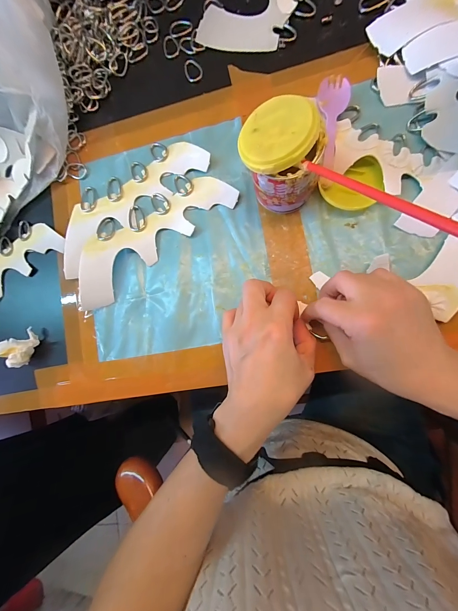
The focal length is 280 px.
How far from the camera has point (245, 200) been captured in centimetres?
30.4

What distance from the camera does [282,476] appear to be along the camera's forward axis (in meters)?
0.312

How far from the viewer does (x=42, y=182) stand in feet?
1.128

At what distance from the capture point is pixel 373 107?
0.286m

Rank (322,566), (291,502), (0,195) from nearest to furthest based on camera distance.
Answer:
(322,566), (291,502), (0,195)

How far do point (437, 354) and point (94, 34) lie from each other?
505mm

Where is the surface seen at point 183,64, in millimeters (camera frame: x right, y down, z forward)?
(-55, -290, 331)

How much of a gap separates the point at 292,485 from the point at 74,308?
328mm

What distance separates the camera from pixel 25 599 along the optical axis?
1.115 meters

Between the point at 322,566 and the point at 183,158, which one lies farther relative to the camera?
the point at 183,158

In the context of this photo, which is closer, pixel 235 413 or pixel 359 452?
pixel 235 413

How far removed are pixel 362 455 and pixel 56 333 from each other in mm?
420

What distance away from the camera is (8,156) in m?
0.350

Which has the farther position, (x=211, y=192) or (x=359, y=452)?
(x=359, y=452)

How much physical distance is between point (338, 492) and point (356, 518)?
0.039 m

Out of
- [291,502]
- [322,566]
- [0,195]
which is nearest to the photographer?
[322,566]

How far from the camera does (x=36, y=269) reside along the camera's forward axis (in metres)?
0.351

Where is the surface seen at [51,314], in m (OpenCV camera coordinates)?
(-0.224, 0.012, 0.347)

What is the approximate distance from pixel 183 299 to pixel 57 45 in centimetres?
35.9

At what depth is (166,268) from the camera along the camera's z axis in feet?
1.038

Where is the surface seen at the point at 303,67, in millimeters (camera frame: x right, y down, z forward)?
(81, -260, 301)

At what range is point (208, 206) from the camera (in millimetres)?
309

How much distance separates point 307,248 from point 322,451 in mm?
261
